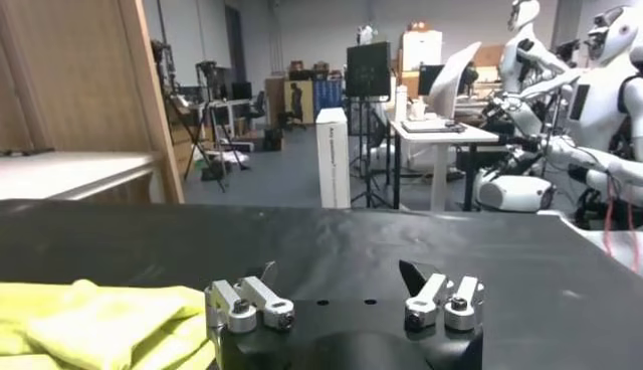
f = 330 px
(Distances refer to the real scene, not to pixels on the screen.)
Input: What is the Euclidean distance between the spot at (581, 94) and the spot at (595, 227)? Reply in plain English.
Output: A straight line from the spot at (581, 94) to the spot at (595, 227) would be 0.67 metres long.
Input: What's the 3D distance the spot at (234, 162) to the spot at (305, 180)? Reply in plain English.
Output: The distance separating the spot at (234, 162) and the spot at (305, 180) is roughly 1.22 metres.
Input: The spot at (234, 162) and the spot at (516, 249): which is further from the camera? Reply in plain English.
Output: Measured from the camera, the farther of the spot at (234, 162) and the spot at (516, 249) is the spot at (234, 162).
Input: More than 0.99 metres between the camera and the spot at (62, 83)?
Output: yes
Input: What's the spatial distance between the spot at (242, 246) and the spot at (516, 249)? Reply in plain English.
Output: The straight-line distance between the spot at (242, 246) and the spot at (516, 249) is 0.40 metres.
